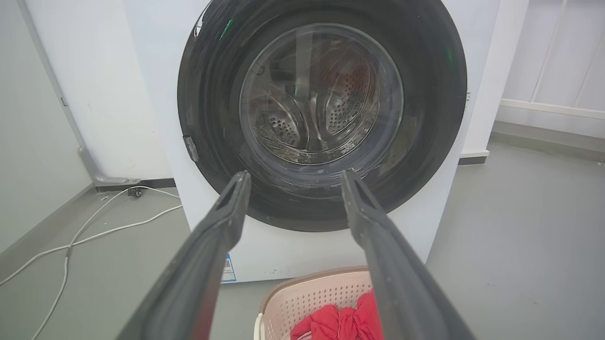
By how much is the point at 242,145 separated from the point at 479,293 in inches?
28.62

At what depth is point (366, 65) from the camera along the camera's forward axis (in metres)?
0.44

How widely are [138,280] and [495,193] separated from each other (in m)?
1.39

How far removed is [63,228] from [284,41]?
1.18 m

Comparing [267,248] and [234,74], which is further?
[267,248]

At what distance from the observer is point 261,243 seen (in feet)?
1.87

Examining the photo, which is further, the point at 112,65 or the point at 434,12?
the point at 112,65

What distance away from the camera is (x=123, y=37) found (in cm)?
82.8

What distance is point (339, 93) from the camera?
471 millimetres

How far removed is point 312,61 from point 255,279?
564mm

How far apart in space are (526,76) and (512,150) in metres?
0.53

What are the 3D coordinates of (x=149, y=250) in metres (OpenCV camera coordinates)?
(-0.536, 0.307, 0.805)

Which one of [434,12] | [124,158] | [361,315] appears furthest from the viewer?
[124,158]

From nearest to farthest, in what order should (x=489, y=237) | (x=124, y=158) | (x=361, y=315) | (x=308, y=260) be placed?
(x=361, y=315) → (x=308, y=260) → (x=489, y=237) → (x=124, y=158)

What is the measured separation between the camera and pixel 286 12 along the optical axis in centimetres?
34.1

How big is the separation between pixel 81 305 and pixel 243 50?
833mm

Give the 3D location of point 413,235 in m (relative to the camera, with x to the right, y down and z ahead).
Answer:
(0.289, 0.189, 0.596)

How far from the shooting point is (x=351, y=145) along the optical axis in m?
0.53

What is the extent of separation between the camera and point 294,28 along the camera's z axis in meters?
0.36

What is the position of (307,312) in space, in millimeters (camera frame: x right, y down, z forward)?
(13, 347, 534)

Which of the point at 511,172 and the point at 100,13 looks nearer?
the point at 100,13

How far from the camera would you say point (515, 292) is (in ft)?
1.96

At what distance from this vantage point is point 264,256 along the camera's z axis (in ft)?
1.94
